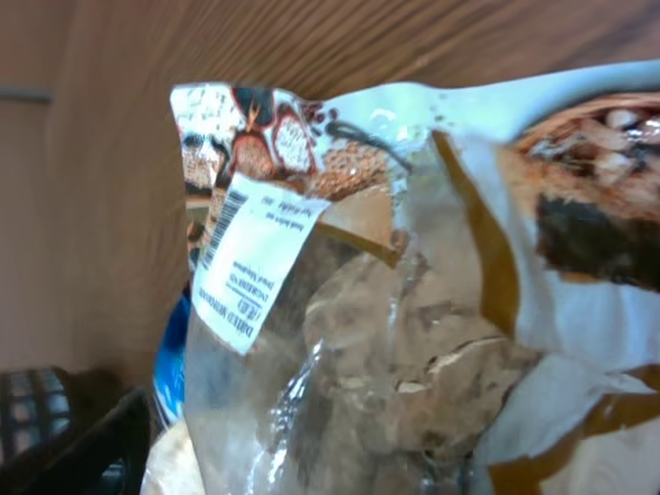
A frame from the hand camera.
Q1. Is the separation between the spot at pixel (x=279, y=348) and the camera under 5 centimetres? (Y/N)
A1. N

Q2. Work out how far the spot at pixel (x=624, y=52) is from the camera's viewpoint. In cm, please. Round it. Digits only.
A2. 7

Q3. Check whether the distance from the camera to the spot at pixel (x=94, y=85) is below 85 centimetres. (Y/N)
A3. Y

